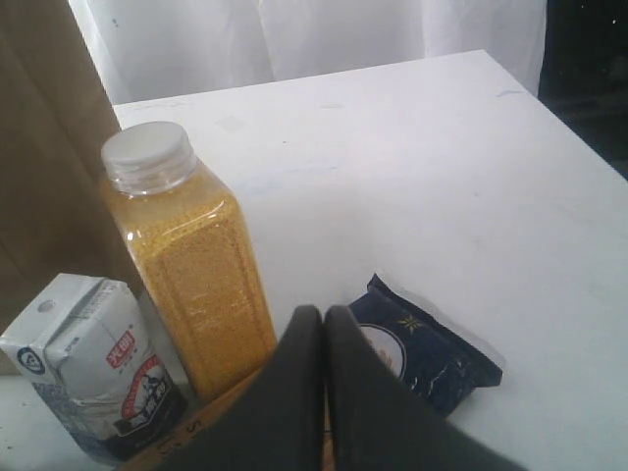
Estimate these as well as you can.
**Range to pixel 548,381?**
The depth is 267 millimetres.

**I want to know how far pixel 406,169 is from the camera.**
The camera is 463 millimetres from pixel 406,169.

**At what distance from the camera does pixel 189,392 appear?**
Pixel 189,392 sits about 290 millimetres away.

**Need the closer of pixel 394,101 and pixel 62,87 to the camera.**
I'd say pixel 62,87.

**How far would I have to move to get from pixel 62,87 to pixel 189,392 in a straight line?**
Somewhere around 192 millimetres.

